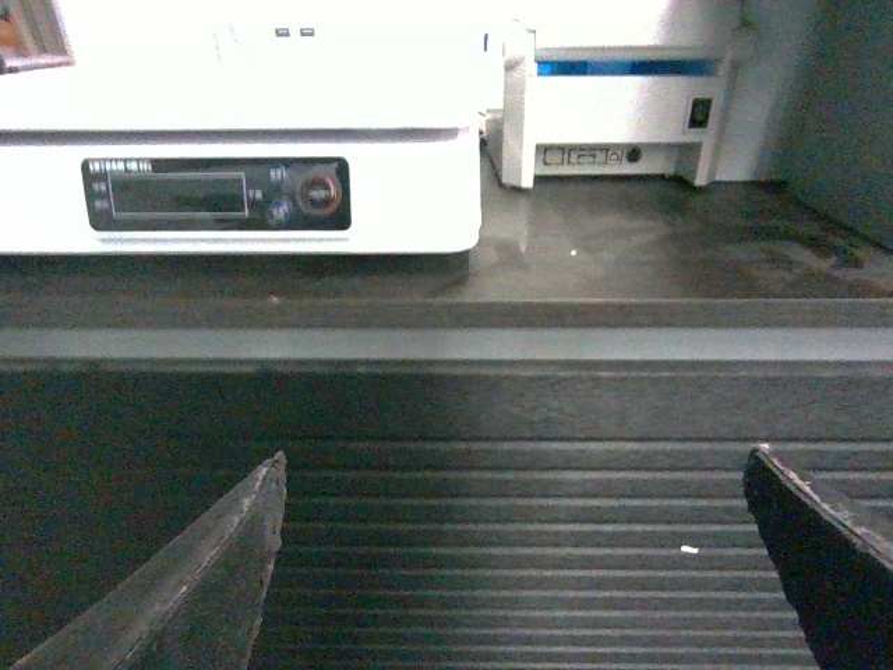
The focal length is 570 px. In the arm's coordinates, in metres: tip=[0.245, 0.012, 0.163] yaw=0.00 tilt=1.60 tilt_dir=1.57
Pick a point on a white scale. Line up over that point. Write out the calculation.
White scale: at (236, 169)
Going straight down, the gripper lands at: (496, 668)
Gap right in the image ≈ -0.120 m
Gap up in the image ≈ 0.205 m
Image right, in the arm's axes = (cos(yaw), sin(yaw)) = (cos(0.00), sin(0.00)) = (1.000, 0.000)
Image up, in the arm's axes = (-sin(yaw), cos(yaw)) = (0.000, 1.000)
Move = gap right · image right + gap up · image up = -0.120 · (1.000, 0.000) + 0.205 · (0.000, 1.000) = (-0.120, 0.205) m
New position = tip + move = (0.245, 0.012) + (-0.120, 0.205) = (0.125, 0.217) m
Distance to move = √((-0.120)² + 0.205²) = 0.238 m
Lined up to begin with (within 0.02 m)? 0.238 ≥ 0.02, so no
